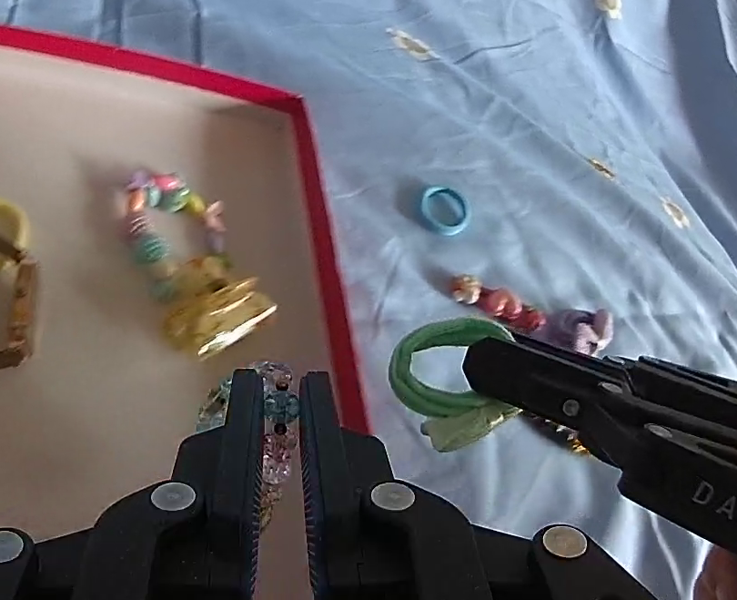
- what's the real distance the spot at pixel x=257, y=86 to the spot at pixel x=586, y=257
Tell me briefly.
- Estimated: 262 millimetres.
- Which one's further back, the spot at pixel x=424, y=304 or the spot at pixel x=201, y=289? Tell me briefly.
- The spot at pixel x=424, y=304, I'd say.
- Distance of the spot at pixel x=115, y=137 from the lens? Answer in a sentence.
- The depth is 256 millimetres.
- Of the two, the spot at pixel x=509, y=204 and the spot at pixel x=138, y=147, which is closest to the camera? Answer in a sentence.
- The spot at pixel x=138, y=147 is the nearer one.
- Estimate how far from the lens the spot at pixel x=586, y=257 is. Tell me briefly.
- About 396 millimetres.
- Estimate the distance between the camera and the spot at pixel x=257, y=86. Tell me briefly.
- 298 millimetres.
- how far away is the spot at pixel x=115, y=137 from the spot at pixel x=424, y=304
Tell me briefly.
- About 184 millimetres.
